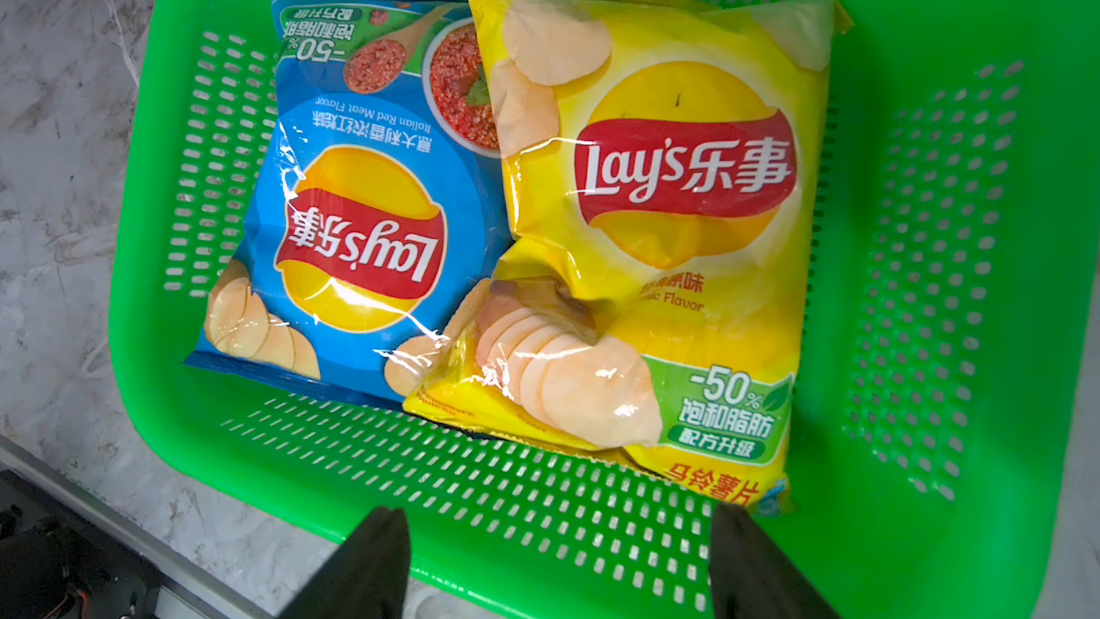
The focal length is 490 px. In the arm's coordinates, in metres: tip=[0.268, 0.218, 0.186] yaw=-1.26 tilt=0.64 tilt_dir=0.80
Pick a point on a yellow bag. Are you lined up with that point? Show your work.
Yellow bag: at (625, 348)
Spot straight below the gripper: (641, 424)
Offset right in the picture ≈ -0.003 m
Offset up in the picture ≈ 0.025 m
Picture right, in the arm's axes = (cos(yaw), sin(yaw)) = (cos(-1.26), sin(-1.26)) = (0.306, -0.952)
Picture up, in the arm's axes = (-sin(yaw), cos(yaw)) = (0.952, 0.306)
Move = offset right × picture right + offset up × picture up = -0.003 × (0.306, -0.952) + 0.025 × (0.952, 0.306) = (0.023, 0.011) m
New position = tip + move = (0.268, 0.218) + (0.023, 0.011) = (0.291, 0.229) m
Distance to move = √(0.023² + 0.011²) = 0.025 m
Lined up (within 0.02 m)? 0.025 ≥ 0.02, so no
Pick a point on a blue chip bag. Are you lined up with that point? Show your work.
Blue chip bag: at (375, 216)
Spot straight below the gripper: (641, 424)
Offset right in the picture ≈ -0.118 m
Offset up in the picture ≈ 0.075 m
Picture right, in the arm's axes = (cos(yaw), sin(yaw)) = (cos(-1.26), sin(-1.26)) = (0.306, -0.952)
Picture up, in the arm's axes = (-sin(yaw), cos(yaw)) = (0.952, 0.306)
Move = offset right × picture right + offset up × picture up = -0.118 × (0.306, -0.952) + 0.075 × (0.952, 0.306) = (0.035, 0.135) m
New position = tip + move = (0.268, 0.218) + (0.035, 0.135) = (0.303, 0.353) m
Distance to move = √(0.035² + 0.135²) = 0.139 m
Lined up (within 0.02 m)? 0.139 ≥ 0.02, so no
